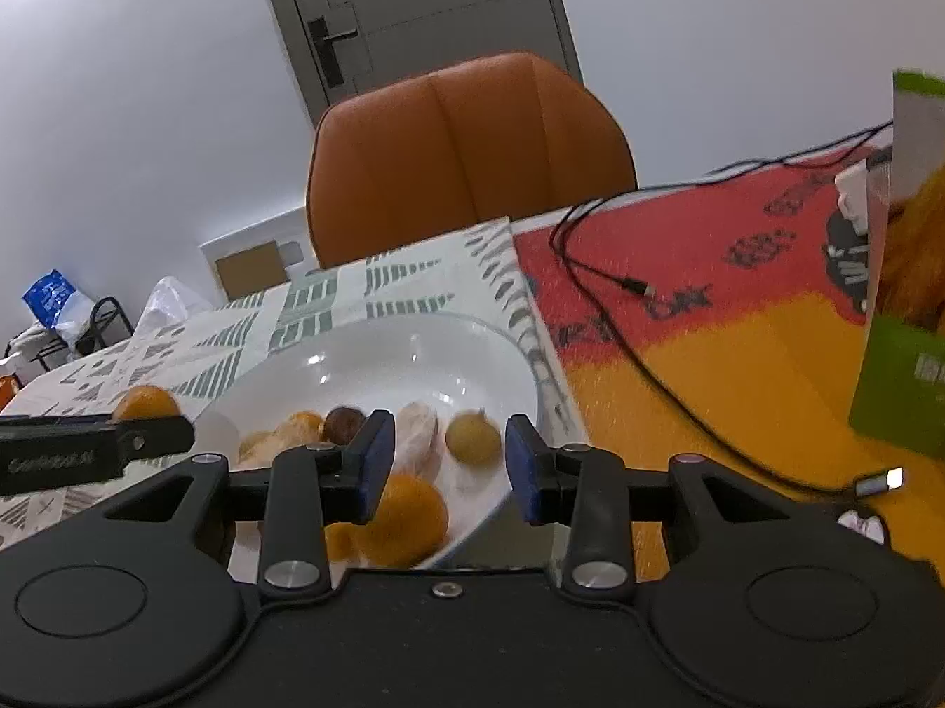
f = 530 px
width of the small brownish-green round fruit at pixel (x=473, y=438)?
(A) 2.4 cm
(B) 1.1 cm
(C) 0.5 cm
A
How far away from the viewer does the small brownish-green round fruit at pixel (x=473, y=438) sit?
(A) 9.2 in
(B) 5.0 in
A
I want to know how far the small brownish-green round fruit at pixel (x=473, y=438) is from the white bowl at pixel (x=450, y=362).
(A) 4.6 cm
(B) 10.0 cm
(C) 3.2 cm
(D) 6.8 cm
D
